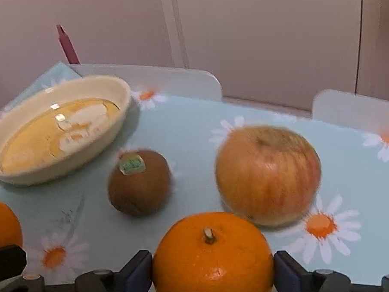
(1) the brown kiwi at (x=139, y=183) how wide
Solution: 2.0in.
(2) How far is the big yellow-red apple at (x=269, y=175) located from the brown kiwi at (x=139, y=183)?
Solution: 3.9in.
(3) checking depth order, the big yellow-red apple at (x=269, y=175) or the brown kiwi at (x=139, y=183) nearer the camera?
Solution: The big yellow-red apple.
